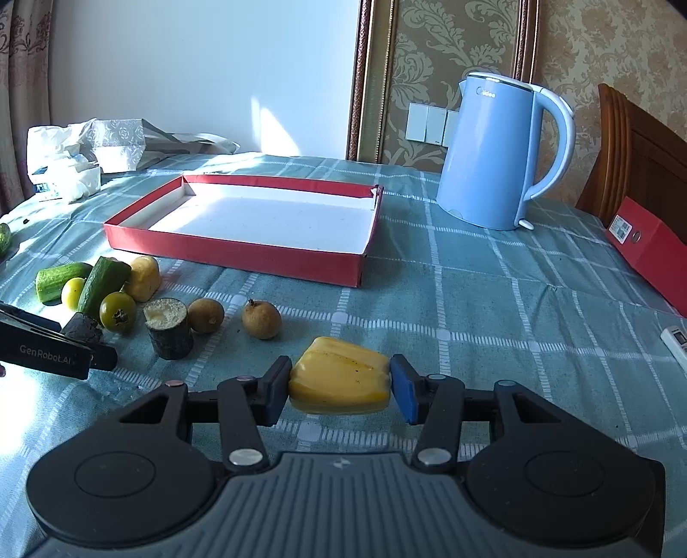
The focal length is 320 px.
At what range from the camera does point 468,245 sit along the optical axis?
391 millimetres

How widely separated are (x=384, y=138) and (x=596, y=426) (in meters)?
0.691

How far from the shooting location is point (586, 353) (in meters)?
0.241

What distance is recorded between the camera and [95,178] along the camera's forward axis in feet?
1.531

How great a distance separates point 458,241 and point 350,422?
11.57 inches

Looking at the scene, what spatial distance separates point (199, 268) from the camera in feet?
1.003

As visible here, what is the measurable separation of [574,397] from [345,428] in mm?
191

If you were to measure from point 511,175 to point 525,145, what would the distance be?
0.052 m

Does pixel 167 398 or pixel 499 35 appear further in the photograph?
pixel 499 35

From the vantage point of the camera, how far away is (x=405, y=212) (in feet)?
1.496

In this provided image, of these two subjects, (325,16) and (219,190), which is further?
(325,16)

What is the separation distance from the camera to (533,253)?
39.5 cm

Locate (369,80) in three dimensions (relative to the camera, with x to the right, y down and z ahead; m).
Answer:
(0.063, -0.455, 0.604)

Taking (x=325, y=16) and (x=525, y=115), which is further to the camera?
(x=325, y=16)

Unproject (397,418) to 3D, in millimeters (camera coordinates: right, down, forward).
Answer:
(36, 84, 191)

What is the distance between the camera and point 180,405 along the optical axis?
0.240 ft

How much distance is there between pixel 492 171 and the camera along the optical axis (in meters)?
0.406

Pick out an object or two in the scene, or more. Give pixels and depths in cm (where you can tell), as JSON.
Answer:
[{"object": "blue kettle", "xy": [494, 159], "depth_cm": 39.8}, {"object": "red tray", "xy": [241, 253], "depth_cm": 29.1}, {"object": "red box", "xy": [649, 253]}]
